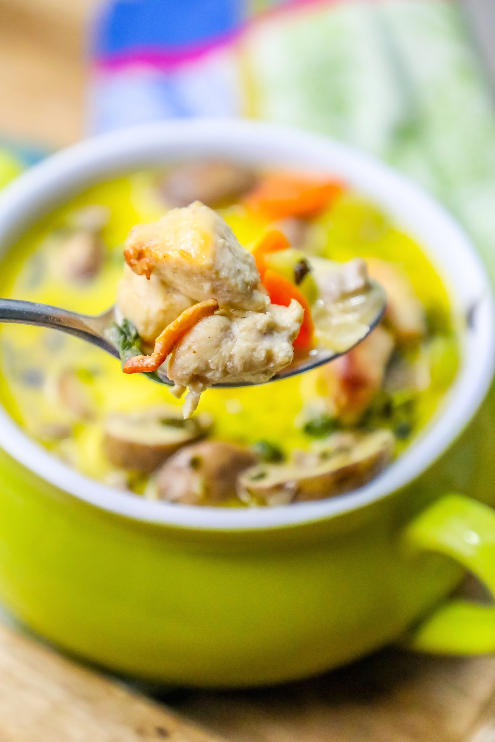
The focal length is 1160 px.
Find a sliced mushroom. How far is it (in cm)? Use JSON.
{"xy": [319, 470], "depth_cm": 23.8}
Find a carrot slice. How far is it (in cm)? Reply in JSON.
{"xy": [292, 196], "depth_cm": 29.9}
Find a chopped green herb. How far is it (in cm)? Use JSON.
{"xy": [128, 343], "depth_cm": 22.2}
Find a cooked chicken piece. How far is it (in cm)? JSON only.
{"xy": [196, 257], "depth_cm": 20.0}
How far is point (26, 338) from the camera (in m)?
0.27
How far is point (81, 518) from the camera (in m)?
0.23
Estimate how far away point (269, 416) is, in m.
0.26
